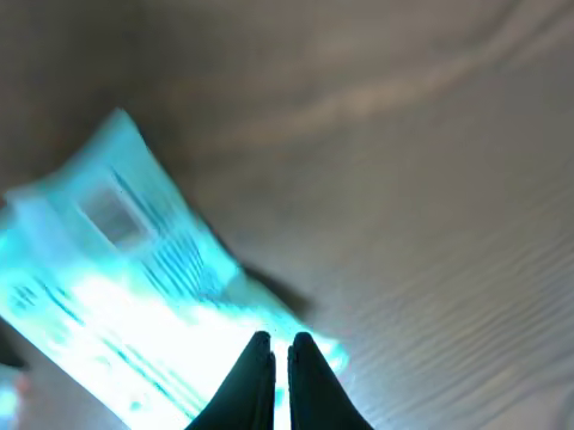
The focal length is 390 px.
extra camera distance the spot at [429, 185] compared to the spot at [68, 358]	4.5 centimeters.
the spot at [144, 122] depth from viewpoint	15.6 centimeters.
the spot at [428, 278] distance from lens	18.9 centimeters.
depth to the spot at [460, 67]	19.2 centimeters.
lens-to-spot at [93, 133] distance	15.2 centimeters.
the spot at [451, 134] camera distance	19.1 centimeters.
